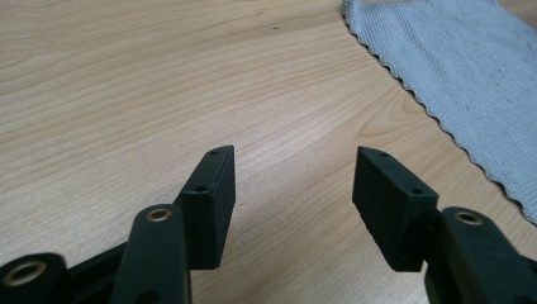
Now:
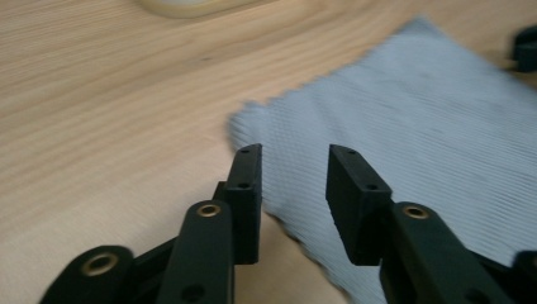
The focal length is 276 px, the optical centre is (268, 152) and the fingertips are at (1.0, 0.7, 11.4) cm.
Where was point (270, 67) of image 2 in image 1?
[329, 40]
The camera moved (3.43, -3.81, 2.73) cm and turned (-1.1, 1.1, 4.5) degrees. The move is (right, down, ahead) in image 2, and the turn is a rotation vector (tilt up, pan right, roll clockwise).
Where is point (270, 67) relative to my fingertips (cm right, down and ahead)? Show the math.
In image 1: (329, 40)
Lens distortion: small
Corrected for the turn = (329, 40) rotated by (1.1, -1.1, -4.5) degrees = (315, 30)
Shift in x = 315 - 270 = 45 px
Pixels from centre = 315 - 268 = 47 px
Depth = (focal length × move right - pixels from centre × move ahead) / shift = (276 × 3.43 - 47 × 2.73) / 45 = (946.68 - 128.31) / 45 = 818.37 / 45 = 18.2 cm
Right of the camera = (x - centre x) × depth / focal length = (270 - 268) × 18.2 / 276 = 0.1 cm
Down from the camera = (y - centre y) × depth / focal length = (67 - 152) × 18.2 / 276 = -5.6 cm
From the fingertips = (right, down, depth) - fingertips = (0.1, -5.6, 18.2) - (1.0, 0.7, 11.4) = (-0.9, -6.3, 6.8) cm
If I closed now, would that point be between the fingertips? no
